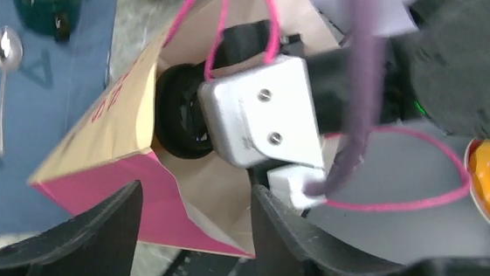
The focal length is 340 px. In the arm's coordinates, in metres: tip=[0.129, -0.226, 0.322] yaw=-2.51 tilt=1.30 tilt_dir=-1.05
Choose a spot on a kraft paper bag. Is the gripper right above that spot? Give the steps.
Kraft paper bag: at (106, 151)
Spot straight below the gripper: (110, 253)
Offset right in the image: about -0.035 m
Offset up in the image: about 0.037 m
Image right, in the arm's axes = (cos(yaw), sin(yaw)) = (cos(-2.51), sin(-2.51)) = (-0.807, -0.590)
Image up, in the arm's axes = (-sin(yaw), cos(yaw)) = (0.590, -0.807)
Move = offset right * image right + offset up * image up = -0.035 * (-0.807, -0.590) + 0.037 * (0.590, -0.807) = (0.050, -0.009) m
Goal = tip + move = (0.129, -0.226) + (0.050, -0.009) = (0.179, -0.235) m
Distance to move = sqrt(0.050^2 + (-0.009)^2) = 0.051 m
Lined up (within 0.02 m)? 0.051 >= 0.02, so no
